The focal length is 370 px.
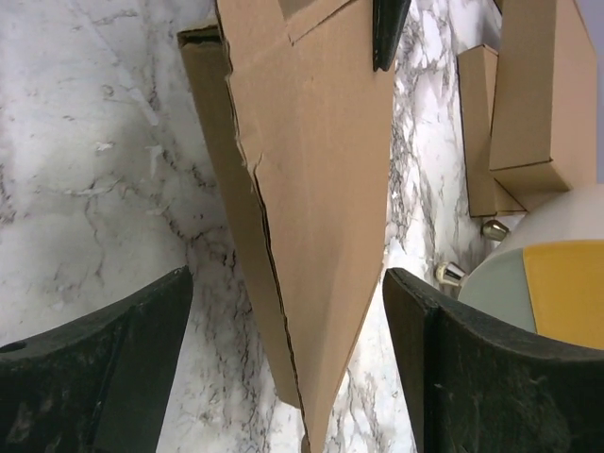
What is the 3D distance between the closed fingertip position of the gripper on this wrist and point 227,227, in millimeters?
100

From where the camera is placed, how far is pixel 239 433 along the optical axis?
236mm

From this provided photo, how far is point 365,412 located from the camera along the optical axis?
313mm

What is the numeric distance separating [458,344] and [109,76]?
210 millimetres

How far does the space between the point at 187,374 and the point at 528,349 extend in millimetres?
196

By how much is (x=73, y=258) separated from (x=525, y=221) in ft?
1.343

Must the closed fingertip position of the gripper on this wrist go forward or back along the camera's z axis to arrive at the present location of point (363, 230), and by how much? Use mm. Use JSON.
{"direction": "forward", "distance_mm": 56}

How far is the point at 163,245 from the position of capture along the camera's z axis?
212 mm

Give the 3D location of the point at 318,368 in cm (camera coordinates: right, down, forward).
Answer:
(0.6, 6.1, 16.0)

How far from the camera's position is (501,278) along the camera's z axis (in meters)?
0.325

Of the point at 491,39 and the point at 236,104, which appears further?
the point at 491,39

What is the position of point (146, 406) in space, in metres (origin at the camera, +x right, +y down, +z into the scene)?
(-0.045, 0.051, 0.105)

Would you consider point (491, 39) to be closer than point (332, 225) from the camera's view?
No

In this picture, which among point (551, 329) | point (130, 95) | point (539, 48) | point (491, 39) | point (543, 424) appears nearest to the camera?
point (543, 424)

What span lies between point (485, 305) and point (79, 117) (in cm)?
35.1

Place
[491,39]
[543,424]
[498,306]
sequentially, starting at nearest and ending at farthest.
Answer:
1. [543,424]
2. [498,306]
3. [491,39]

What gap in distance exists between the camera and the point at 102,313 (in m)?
0.096

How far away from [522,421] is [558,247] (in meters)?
0.276

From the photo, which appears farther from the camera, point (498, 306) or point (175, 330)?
point (498, 306)

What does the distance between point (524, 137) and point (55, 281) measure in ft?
1.422

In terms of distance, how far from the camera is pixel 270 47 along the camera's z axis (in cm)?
7.4

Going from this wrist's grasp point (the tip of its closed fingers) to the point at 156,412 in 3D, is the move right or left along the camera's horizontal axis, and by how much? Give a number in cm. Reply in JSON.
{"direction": "left", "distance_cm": 3.8}

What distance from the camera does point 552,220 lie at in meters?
0.342

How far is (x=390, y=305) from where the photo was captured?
0.145 m

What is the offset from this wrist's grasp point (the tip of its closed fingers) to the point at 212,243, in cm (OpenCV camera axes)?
(-5.0, -0.8, 8.2)

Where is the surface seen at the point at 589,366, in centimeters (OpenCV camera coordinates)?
(3.5, 1.7, 4.5)

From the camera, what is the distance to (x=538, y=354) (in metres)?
0.061
